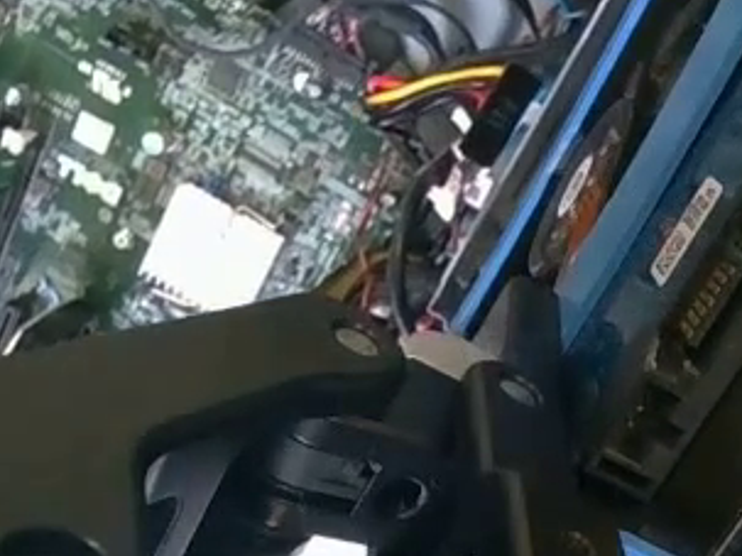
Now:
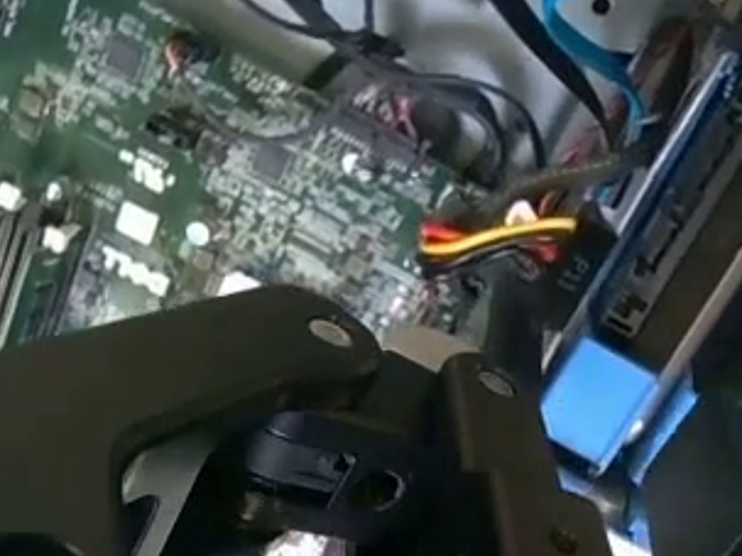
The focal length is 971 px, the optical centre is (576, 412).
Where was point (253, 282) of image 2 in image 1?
[205, 198]
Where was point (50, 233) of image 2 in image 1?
[8, 134]
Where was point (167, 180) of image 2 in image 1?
[124, 91]
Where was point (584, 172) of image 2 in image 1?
[516, 54]
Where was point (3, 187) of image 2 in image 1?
out of view
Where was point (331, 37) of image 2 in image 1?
out of view
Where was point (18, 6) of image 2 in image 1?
out of view
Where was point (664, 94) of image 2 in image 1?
out of view
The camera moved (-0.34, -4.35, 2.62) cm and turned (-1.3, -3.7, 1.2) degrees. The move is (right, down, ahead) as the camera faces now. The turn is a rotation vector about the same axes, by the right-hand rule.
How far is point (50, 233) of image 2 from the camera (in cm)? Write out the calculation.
Match in image 1: (8, 134)
Lens distortion: small
With the camera's turn undone = (8, 134) rotated by (1.3, 3.7, -1.2) degrees = (80, 131)
Disparity in y = 131 - 233 = -102 px
Pixels from centre = 131 - 412 = -281 px
Depth = (focal length * move down - pixels from centre * move ahead) / disparity = (971 * (-4.35) - (-281) * 2.62) / (-102) = (-4223.85 - (-736.22)) / (-102) = -3487.63 / (-102) = 34.2 cm
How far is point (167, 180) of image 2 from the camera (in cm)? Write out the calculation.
Match in image 1: (124, 91)
Lens distortion: small
With the camera's turn undone = (124, 91) rotated by (1.3, 3.7, -1.2) degrees = (188, 84)
Disparity in y = 84 - 180 = -96 px
Pixels from centre = 84 - 412 = -328 px
Depth = (focal length * move down - pixels from centre * move ahead) / disparity = (971 * (-4.35) - (-328) * 2.62) / (-96) = (-4223.85 - (-859.36)) / (-96) = -3364.49 / (-96) = 35.0 cm
